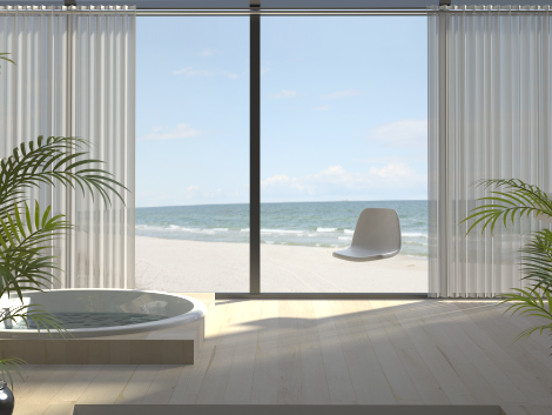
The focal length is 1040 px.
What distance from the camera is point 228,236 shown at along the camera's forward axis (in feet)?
58.4

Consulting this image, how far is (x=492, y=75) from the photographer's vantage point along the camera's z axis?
737 cm

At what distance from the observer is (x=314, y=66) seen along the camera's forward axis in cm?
1767

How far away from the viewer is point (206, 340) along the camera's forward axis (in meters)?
6.03

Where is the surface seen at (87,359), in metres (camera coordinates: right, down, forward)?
(-0.96, 0.77, 5.39)

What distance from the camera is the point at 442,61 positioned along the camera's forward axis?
7353 millimetres

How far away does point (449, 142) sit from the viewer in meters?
7.41

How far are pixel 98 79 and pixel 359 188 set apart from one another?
10753mm

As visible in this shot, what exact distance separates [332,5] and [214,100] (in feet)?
33.9

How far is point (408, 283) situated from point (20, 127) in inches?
443

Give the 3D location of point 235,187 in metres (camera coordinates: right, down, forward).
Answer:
(-0.69, -0.35, 17.76)

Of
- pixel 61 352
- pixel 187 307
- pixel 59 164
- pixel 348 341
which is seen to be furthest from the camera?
pixel 187 307

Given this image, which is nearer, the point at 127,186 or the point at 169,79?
the point at 127,186

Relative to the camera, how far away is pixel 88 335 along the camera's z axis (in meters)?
5.45

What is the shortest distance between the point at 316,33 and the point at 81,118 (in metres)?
10.7

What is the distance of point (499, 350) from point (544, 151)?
7.09ft

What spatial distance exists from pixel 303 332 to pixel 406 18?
12045mm

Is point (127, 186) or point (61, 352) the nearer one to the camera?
point (61, 352)

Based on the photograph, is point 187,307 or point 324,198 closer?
point 187,307

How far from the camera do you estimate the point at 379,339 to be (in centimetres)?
607

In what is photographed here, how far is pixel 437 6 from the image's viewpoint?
24.1 ft

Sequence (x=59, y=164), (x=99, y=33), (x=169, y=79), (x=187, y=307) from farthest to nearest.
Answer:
(x=169, y=79), (x=99, y=33), (x=187, y=307), (x=59, y=164)

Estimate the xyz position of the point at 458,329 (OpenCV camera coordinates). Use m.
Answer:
(1.10, 0.73, 6.36)
